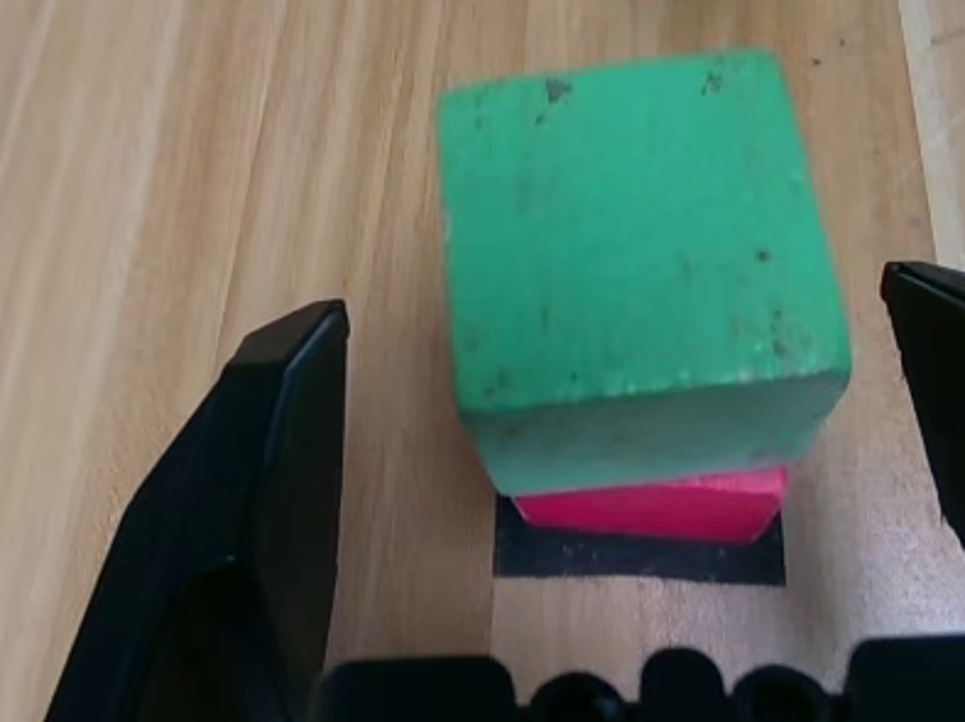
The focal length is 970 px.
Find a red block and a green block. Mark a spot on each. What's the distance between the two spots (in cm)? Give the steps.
Red block: at (726, 510), depth ~ 14.0 cm
Green block: at (650, 331), depth ~ 9.9 cm
Gap in the image plane ~ 3.3 cm
Depth gap = 14.0 - 9.9 = 4.1 cm
Straight-line distance = sqrt(gap in the image plane**2 + depth gap**2) = sqrt(3.3**2 + 4.1**2) = 5.3 cm
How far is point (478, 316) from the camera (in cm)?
10.1
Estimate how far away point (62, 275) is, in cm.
20.2
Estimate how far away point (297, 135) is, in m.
0.211
